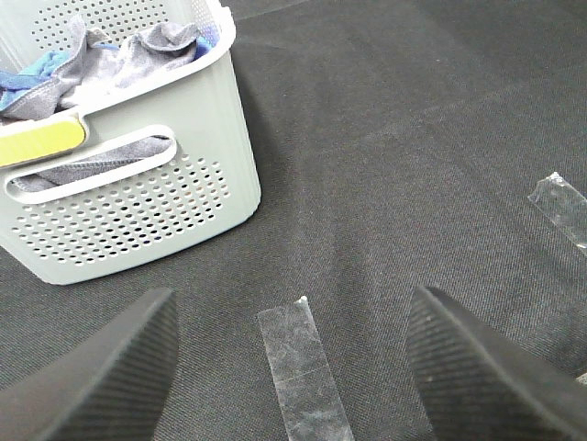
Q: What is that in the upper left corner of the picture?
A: It's a light grey laundry basket with holes in its sides and cloths inside.
Q: Report the depth value at the bright blue cloth at (28, 79). (in mm)
A: 515 mm.
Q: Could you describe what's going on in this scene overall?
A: A pale plastic container holding crumpled fabric sits on a surface covered in dark woven material. Strips of shiny tape are stuck to the covering, and two dark, blurry gripper fingers reach in from the bottom edge.
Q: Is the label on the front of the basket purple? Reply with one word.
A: Yellow.
